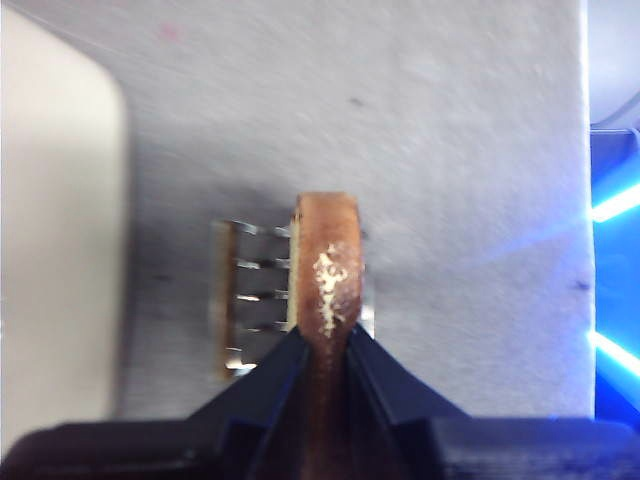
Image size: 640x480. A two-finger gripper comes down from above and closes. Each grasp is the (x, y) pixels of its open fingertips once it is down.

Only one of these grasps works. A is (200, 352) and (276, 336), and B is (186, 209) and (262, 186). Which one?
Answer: A

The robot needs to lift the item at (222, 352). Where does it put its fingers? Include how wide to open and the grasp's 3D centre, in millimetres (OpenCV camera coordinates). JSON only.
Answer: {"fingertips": [[214, 293], [263, 286]], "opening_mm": 32, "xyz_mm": [-55, 31, 280]}

